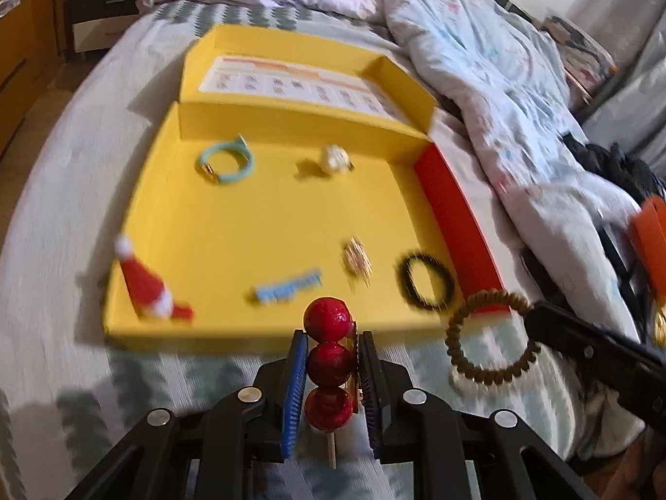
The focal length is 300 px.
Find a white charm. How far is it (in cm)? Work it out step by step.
Pixel: (334, 159)
Endpoints: (319, 165), (348, 155)
Size in pixels = √((348 − 319)² + (165 − 155)²) = 31 px
True size ≈ 3.3 cm
Distance from the camera = focal length × true size ÷ size in pixels = 300 × 3.3 ÷ 31 = 31.9 cm
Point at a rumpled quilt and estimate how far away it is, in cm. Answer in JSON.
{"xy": [498, 93], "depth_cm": 48.6}
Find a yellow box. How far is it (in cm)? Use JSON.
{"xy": [254, 220], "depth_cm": 27.7}
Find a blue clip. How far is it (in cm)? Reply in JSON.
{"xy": [289, 287], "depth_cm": 24.1}
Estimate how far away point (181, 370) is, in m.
0.203
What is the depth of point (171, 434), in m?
0.060
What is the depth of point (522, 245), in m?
0.428
